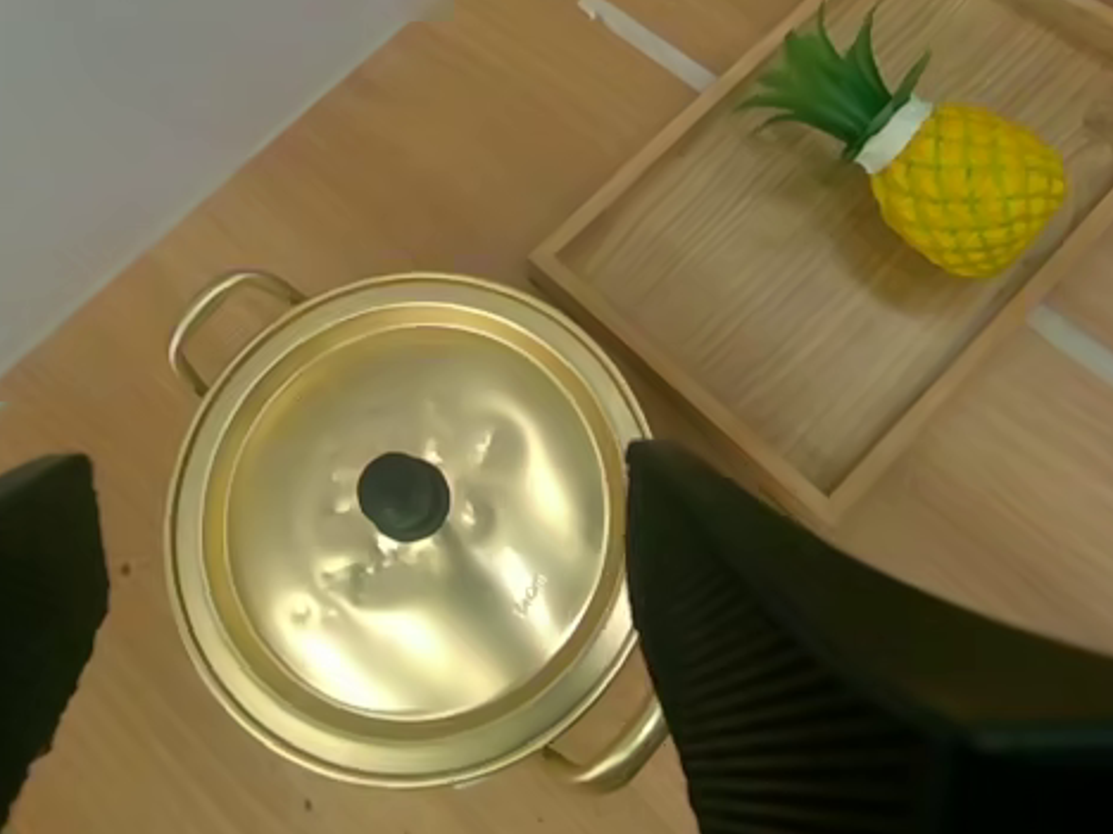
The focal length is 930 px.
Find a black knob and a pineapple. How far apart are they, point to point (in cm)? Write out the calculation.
Black knob: pixel (403, 490), depth ≈ 28.7 cm
Pineapple: pixel (969, 186), depth ≈ 34.1 cm
Offset in the image plane ≈ 22.9 cm
Depth offset = 34.1 - 28.7 = 5.4 cm
Distance = sqrt(offset in the image plane^2 + depth offset^2) = sqrt(22.9^2 + 5.4^2) = 23.5 cm
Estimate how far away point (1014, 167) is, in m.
0.338
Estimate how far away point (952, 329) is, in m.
0.375
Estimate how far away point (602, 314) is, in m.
0.382
